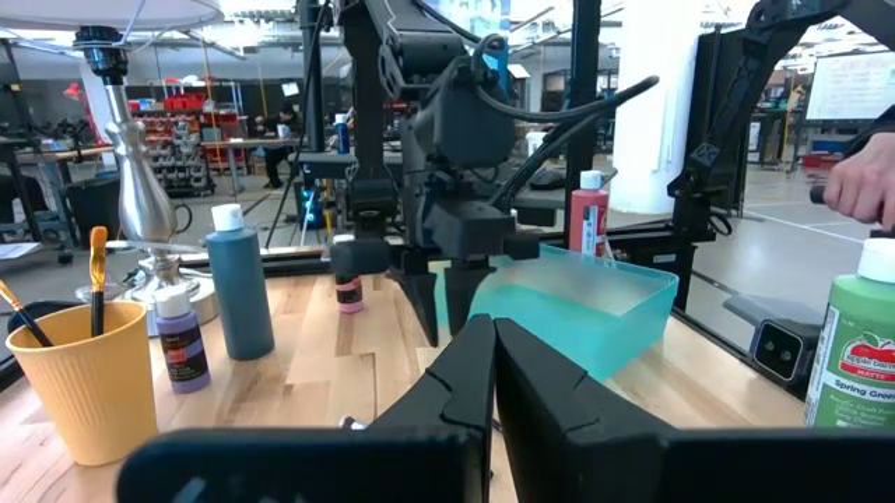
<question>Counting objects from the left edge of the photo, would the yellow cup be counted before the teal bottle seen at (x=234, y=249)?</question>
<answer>Yes.</answer>
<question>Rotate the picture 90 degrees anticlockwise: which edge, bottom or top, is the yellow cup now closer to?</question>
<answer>Bottom.</answer>
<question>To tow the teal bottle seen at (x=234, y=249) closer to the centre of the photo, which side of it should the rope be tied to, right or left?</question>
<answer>Right.</answer>
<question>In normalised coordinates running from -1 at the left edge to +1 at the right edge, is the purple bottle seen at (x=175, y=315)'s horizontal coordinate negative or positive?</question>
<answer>Negative.</answer>
